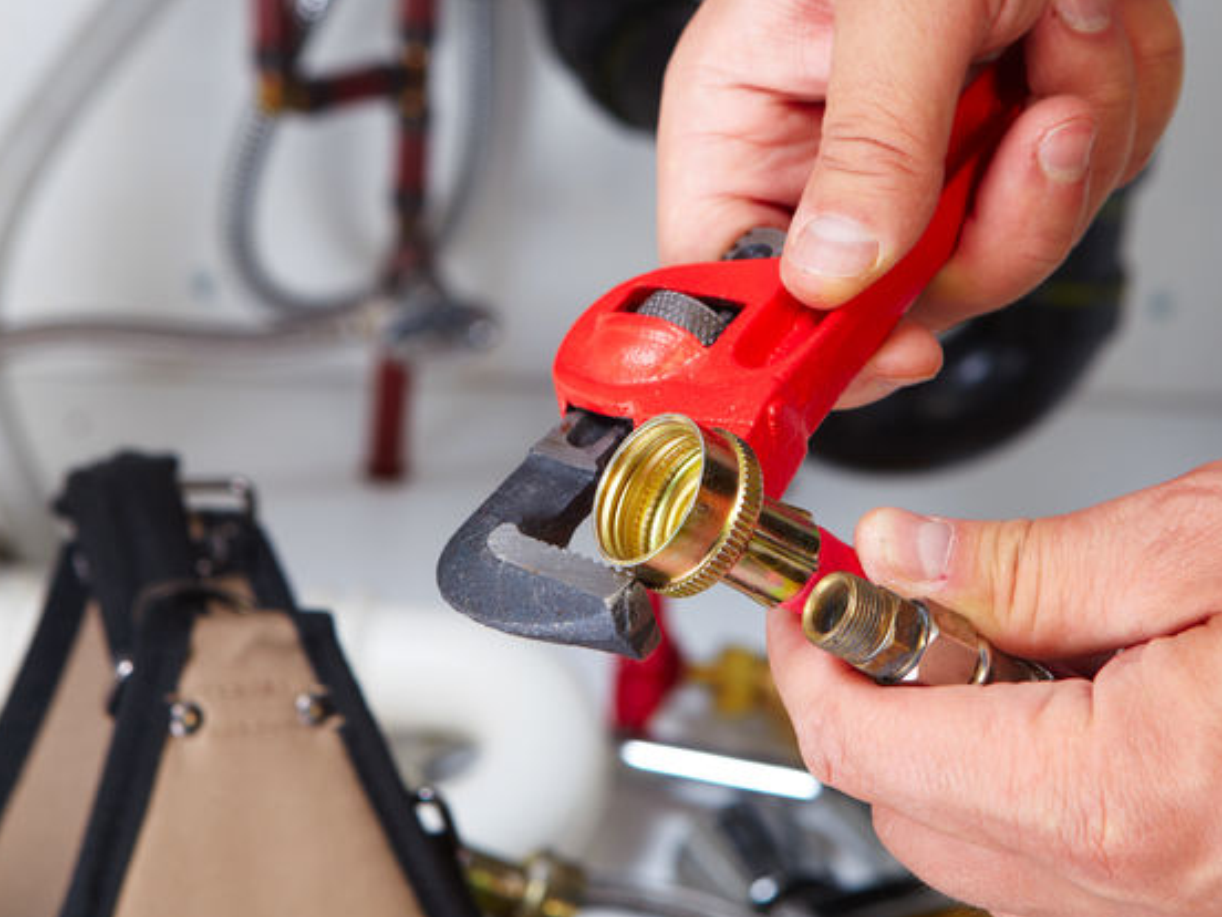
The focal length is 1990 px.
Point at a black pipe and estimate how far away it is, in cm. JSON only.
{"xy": [995, 368], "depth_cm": 79.6}
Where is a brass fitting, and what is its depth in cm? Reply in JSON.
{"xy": [904, 636], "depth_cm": 41.4}
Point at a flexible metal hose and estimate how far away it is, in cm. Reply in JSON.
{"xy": [78, 335], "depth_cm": 79.9}
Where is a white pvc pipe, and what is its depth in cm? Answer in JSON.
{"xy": [381, 652], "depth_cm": 70.0}
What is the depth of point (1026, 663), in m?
0.440
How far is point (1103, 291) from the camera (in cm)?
78.7
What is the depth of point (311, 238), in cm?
96.7
